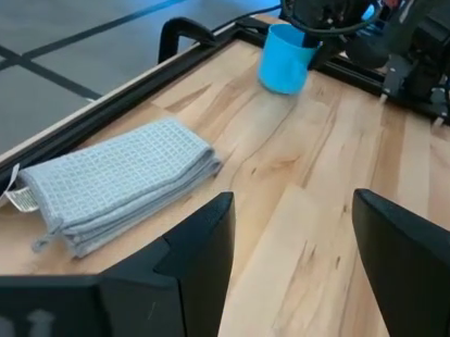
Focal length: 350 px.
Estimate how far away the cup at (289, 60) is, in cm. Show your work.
True size: about 7.1 cm
Opposite edges: (263, 53), (307, 65)
Size in pixels = sqrt((307 - 263)^2 + (65 - 53)^2) = 46 px
Distance = focal length * true size / size in pixels = 350 * 7.1 / 46 = 54.0 cm
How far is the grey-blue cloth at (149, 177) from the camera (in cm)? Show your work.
True size: about 17.0 cm
Opposite edges: (43, 216), (215, 154)
Size in pixels = sqrt((215 - 43)^2 + (216 - 154)^2) = 183 px
Distance = focal length * true size / size in pixels = 350 * 17.0 / 183 = 32.5 cm
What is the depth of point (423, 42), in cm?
58.3
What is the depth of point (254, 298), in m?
0.309
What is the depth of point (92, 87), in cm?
186.3
